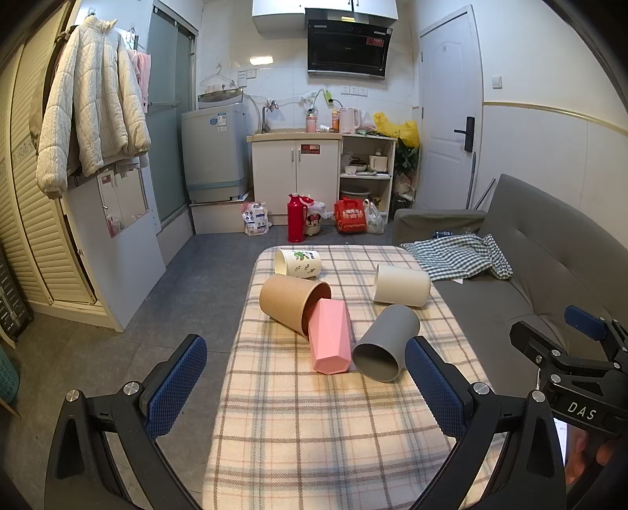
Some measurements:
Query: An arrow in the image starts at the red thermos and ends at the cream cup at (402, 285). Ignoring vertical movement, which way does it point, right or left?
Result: Right
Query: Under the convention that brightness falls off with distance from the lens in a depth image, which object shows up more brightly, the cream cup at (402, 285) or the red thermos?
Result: The cream cup
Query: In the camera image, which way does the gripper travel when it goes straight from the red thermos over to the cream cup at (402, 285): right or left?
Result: Right
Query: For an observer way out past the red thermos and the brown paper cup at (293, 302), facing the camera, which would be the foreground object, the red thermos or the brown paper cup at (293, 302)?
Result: The red thermos
